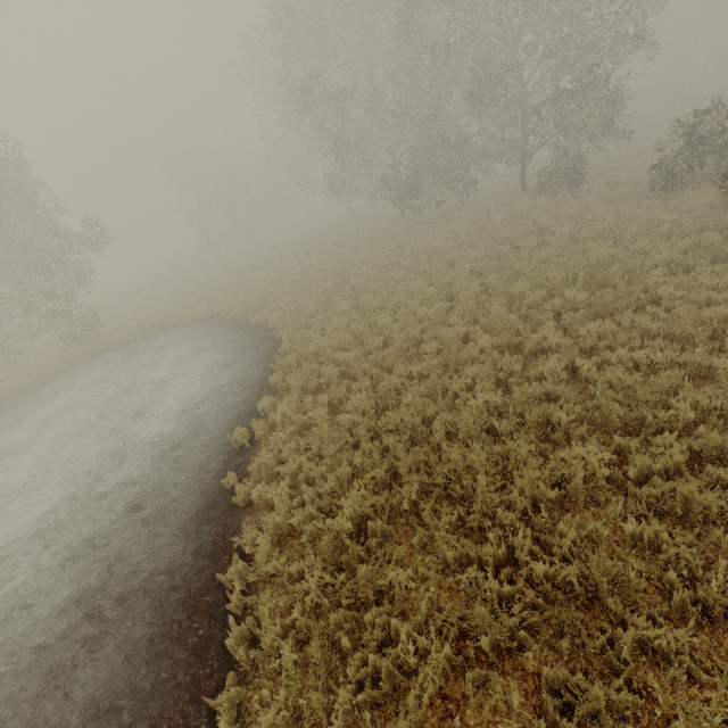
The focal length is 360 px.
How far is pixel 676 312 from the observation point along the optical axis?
7.77 metres

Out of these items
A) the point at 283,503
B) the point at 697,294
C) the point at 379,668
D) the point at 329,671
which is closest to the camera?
the point at 379,668

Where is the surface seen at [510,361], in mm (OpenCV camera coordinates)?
(3048, -59, 7590)

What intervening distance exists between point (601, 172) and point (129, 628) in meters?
29.2

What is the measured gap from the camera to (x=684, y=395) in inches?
218

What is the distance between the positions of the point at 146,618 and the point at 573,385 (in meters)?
8.22

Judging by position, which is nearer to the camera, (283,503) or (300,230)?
(283,503)

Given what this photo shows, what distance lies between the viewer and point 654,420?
554cm

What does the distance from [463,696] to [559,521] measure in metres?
2.37

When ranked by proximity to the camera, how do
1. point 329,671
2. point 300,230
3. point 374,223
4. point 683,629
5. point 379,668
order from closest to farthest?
point 683,629, point 379,668, point 329,671, point 374,223, point 300,230

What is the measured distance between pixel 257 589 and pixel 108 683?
207cm

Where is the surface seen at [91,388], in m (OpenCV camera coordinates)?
(-11.69, 1.05, 15.62)

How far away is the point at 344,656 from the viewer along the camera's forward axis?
421 centimetres

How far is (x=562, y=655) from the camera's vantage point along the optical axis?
141 inches

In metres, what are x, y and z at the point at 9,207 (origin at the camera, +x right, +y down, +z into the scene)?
(-16.17, -7.14, 16.61)

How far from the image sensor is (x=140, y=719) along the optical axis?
4.27 metres

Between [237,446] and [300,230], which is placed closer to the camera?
[237,446]

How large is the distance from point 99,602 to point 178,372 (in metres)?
9.61

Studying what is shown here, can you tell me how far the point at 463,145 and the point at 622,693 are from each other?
25.5 meters

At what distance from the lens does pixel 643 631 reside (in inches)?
133

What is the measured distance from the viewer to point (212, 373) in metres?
13.2

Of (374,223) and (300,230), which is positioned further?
(300,230)

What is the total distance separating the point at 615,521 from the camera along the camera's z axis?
4.66m
